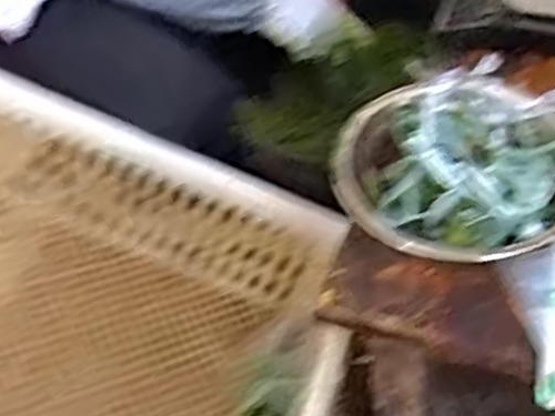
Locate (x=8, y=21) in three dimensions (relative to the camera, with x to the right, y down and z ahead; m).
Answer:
(-0.294, -0.206, 0.977)

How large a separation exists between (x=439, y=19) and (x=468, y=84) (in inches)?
6.79

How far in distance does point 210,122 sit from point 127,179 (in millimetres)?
104

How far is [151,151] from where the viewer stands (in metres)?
0.82

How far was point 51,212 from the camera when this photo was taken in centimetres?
93.4

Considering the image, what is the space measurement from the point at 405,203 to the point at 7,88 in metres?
0.40

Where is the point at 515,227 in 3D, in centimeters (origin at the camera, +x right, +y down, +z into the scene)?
(17.0, 1.4, 60.3)

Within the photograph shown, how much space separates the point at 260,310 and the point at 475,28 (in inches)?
14.76

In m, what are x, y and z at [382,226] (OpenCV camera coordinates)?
(0.073, 0.013, 0.599)

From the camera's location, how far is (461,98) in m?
0.69

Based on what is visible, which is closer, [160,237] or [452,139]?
[452,139]

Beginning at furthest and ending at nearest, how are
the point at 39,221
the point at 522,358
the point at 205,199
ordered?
the point at 39,221, the point at 205,199, the point at 522,358

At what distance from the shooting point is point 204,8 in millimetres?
928

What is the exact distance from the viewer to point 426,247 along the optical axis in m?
0.59

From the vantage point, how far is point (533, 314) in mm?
586

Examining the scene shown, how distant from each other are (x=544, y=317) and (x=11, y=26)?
637 mm

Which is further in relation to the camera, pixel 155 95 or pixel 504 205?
pixel 155 95

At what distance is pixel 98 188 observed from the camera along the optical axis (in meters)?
0.87

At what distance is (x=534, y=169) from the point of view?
0.61 meters

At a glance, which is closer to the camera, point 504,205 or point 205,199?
point 504,205

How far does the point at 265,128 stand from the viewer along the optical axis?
39.63 inches

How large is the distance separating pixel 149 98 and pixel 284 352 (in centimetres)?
27.9

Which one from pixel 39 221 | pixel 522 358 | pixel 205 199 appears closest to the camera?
pixel 522 358
